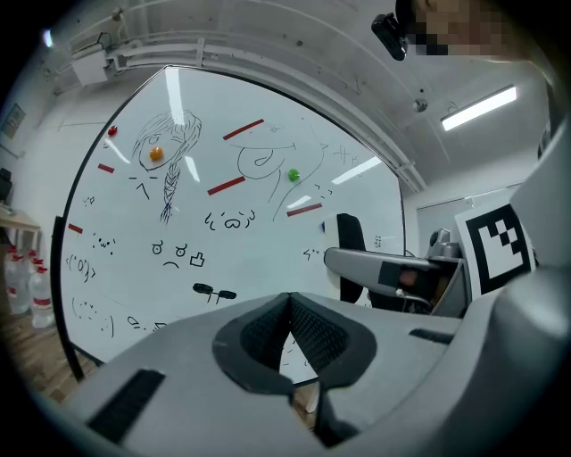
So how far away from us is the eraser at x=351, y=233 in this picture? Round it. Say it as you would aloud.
Six inches
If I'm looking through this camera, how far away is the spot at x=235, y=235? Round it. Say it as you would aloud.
Ten inches
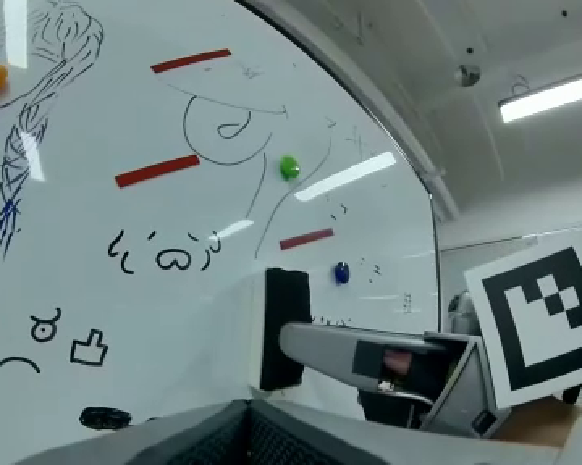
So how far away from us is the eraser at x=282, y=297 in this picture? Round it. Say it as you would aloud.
Eight inches
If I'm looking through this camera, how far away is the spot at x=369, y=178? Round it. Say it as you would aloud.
Nineteen inches
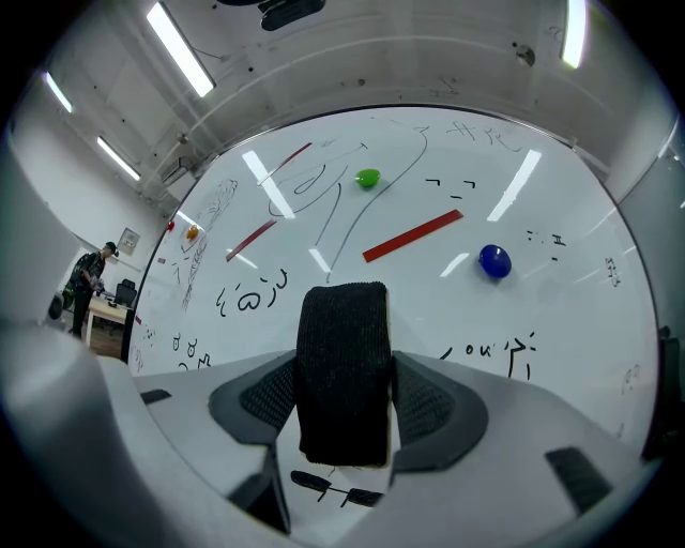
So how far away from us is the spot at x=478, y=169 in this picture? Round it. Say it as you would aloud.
Six inches
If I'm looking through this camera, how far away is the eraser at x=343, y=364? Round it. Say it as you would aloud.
Four inches
